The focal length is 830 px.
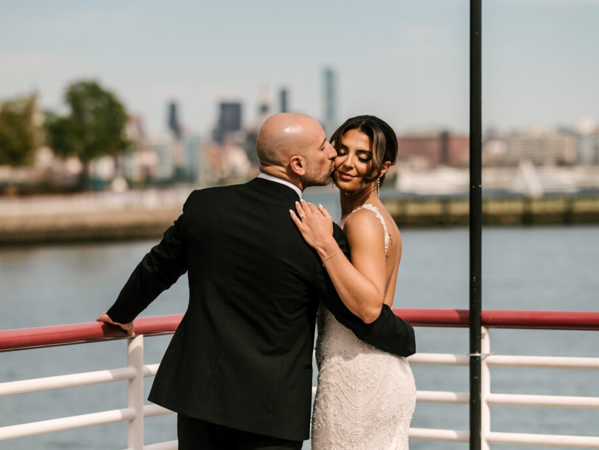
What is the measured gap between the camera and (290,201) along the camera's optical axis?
104 inches

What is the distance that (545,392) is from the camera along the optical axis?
18.7m

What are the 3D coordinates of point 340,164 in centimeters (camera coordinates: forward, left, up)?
(292, -14, 21)

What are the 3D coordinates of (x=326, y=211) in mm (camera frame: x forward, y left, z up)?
(2636, -87, 42)

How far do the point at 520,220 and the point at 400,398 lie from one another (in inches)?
2943

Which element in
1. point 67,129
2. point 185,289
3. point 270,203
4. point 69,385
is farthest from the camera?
point 67,129

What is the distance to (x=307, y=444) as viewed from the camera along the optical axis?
10753 mm

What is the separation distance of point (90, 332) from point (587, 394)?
16610mm

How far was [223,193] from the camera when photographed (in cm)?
268

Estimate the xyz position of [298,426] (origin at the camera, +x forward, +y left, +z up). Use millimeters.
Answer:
(2670, 3, -651)

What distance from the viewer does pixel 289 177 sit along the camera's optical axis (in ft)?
8.74

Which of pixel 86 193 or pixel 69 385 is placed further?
pixel 86 193

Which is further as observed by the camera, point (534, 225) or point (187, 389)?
point (534, 225)

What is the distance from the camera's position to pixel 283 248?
8.51 ft

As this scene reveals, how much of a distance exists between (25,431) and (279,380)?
1032 millimetres

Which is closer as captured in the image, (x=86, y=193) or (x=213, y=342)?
(x=213, y=342)

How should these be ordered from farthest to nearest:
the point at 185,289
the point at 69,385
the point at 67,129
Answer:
the point at 67,129, the point at 185,289, the point at 69,385

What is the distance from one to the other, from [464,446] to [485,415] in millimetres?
13540

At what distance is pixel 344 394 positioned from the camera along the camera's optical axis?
2.83 metres

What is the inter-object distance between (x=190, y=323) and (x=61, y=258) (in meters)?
50.5

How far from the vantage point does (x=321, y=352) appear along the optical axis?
9.41 ft

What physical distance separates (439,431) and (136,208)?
218 ft

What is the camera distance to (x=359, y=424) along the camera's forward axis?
9.26 ft
